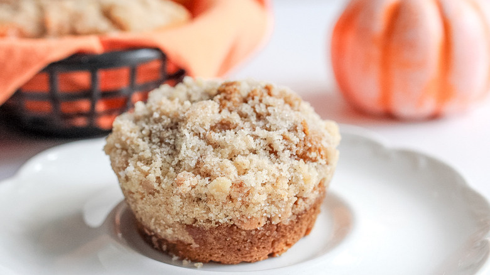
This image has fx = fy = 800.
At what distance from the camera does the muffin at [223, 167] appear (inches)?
9.6 inches.

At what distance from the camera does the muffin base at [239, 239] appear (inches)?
9.9 inches.

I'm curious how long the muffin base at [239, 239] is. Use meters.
0.052 meters.

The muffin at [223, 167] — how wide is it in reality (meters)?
0.070 meters.

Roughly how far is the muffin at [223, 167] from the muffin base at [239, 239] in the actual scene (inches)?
1.0 inches.

